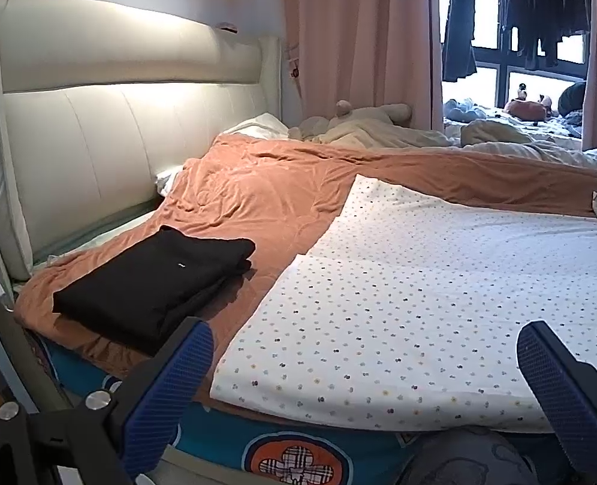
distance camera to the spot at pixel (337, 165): 1.192 metres
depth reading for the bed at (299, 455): 0.482 metres
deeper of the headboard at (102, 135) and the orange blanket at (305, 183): the orange blanket
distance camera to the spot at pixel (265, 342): 0.502 metres
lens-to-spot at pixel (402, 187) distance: 1.120 metres
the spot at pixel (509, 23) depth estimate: 1.810 metres
